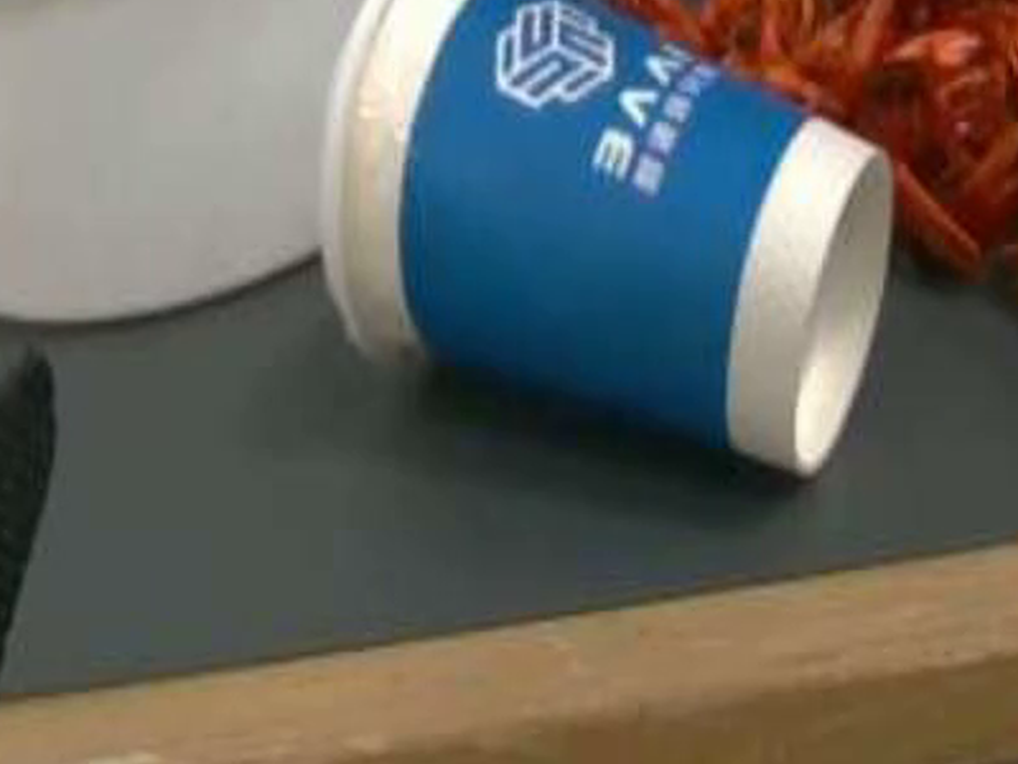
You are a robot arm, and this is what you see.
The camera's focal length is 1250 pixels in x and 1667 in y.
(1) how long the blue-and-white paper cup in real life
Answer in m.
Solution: 0.131
